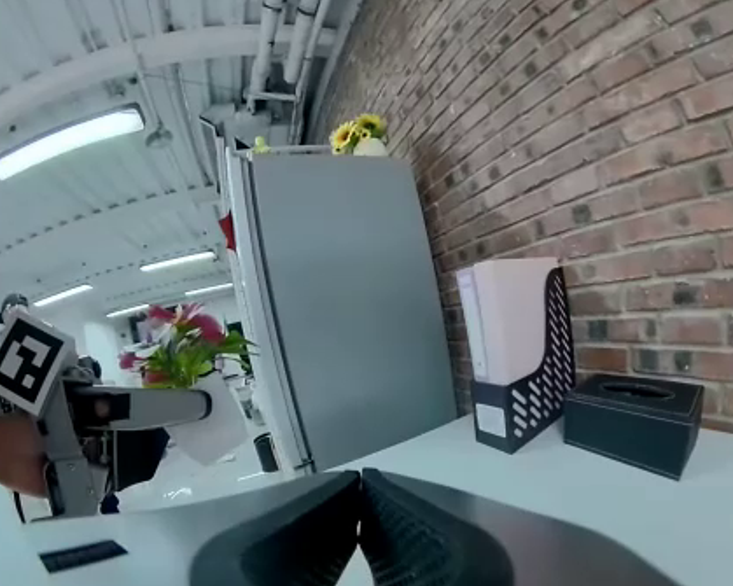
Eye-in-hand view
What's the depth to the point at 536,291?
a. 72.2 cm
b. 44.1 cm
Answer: b
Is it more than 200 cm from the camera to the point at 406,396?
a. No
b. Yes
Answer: a
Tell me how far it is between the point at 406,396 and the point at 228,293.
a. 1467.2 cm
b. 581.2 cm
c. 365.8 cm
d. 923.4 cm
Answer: c
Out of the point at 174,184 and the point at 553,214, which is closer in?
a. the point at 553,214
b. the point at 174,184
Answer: a
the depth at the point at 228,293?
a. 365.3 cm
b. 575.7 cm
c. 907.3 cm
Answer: a
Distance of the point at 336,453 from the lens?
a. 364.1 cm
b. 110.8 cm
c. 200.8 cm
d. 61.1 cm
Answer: d
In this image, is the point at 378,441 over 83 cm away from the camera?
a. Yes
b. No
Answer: b
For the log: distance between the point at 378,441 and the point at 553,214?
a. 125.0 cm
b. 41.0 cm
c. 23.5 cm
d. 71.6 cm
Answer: d
